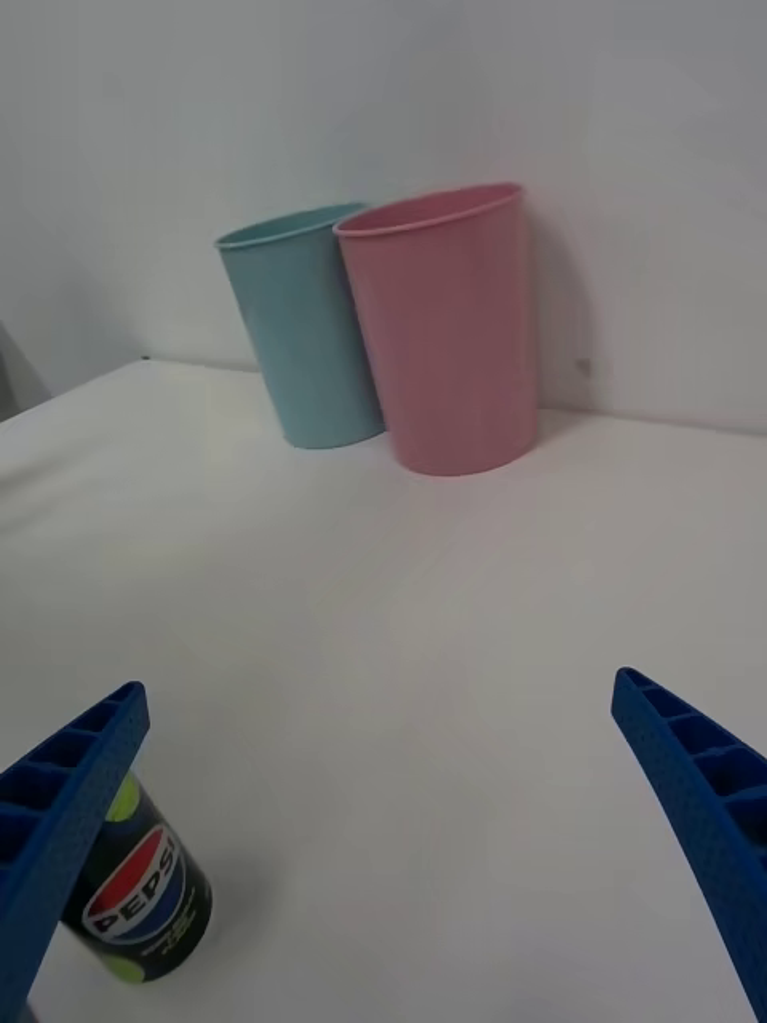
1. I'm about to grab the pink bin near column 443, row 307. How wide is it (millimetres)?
142 mm.
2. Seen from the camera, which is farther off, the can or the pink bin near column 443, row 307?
The pink bin.
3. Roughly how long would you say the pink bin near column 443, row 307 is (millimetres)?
266 mm.
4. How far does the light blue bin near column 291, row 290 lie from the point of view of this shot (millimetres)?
590 mm.
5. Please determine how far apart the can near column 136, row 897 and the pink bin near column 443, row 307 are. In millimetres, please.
431 mm.
